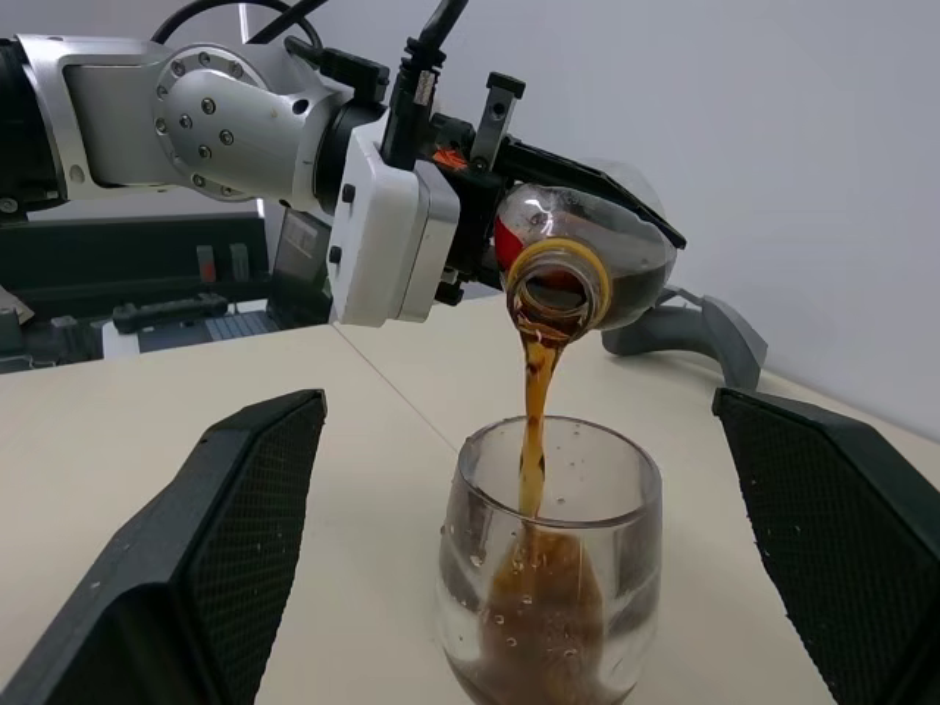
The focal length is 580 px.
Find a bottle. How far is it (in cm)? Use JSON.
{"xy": [585, 265], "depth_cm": 16.7}
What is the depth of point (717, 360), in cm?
57.1
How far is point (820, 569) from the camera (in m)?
0.073
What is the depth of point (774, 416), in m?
0.084
